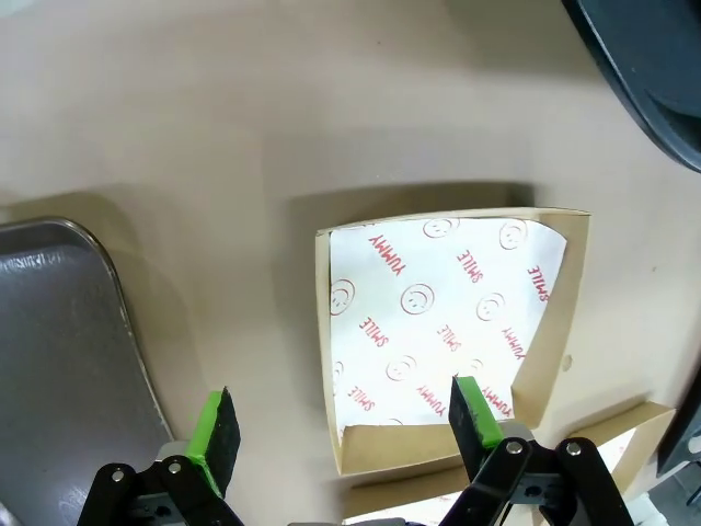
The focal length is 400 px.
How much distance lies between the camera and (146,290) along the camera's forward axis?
0.177m

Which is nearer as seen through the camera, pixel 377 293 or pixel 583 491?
pixel 583 491

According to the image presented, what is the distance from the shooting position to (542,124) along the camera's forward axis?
0.581ft

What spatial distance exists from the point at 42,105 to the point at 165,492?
171 mm

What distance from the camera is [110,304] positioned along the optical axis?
17.3cm

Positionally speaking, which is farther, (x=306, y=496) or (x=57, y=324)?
(x=306, y=496)

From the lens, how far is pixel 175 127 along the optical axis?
151 millimetres

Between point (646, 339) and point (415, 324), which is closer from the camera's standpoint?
point (415, 324)

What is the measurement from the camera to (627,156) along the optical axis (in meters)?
0.192

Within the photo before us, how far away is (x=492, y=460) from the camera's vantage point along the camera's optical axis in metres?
0.087

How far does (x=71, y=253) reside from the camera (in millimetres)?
159

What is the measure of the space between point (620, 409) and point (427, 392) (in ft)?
0.714

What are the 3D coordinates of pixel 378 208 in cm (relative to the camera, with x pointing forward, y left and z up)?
(18.1, -1.3, 2.7)

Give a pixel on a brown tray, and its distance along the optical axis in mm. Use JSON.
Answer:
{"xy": [67, 351], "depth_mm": 178}

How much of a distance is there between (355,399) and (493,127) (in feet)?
0.538

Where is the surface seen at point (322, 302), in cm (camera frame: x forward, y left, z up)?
(17.4, 1.2, -1.5)

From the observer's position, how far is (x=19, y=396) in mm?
183

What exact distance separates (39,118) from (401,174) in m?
0.175
